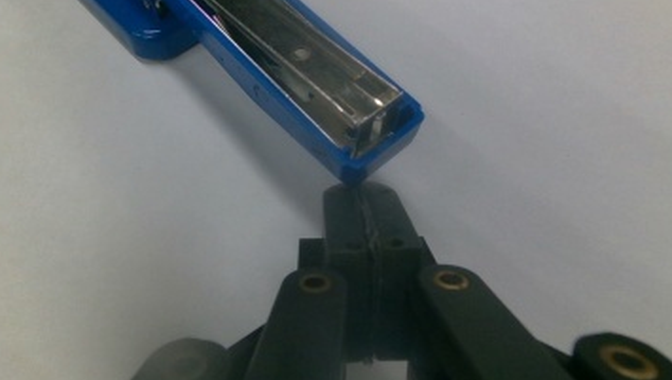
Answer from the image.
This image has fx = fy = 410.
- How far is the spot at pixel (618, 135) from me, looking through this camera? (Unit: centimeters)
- 13.9 cm
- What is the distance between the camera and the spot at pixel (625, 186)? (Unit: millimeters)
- 132 mm
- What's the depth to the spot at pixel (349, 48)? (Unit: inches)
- 3.9 in
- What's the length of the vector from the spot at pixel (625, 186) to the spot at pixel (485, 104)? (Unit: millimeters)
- 50 mm
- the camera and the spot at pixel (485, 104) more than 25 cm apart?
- no
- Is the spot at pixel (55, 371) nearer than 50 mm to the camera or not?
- no
